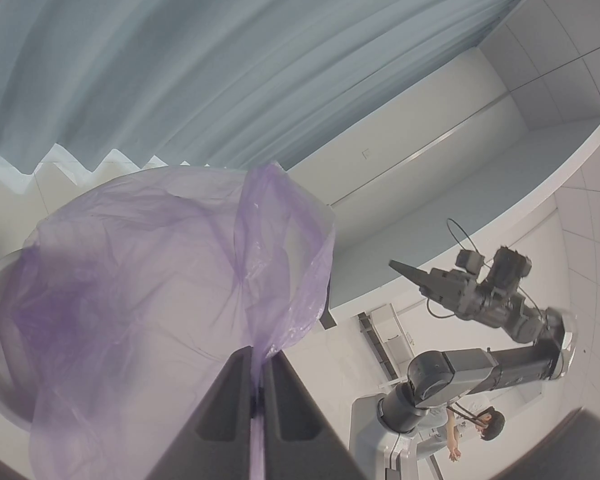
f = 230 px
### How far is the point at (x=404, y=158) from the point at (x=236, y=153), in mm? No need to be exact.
1744 mm

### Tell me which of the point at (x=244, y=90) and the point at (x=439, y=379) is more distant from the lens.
the point at (x=244, y=90)

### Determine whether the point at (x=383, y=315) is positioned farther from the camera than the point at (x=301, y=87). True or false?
true

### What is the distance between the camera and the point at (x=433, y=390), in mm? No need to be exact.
329 mm

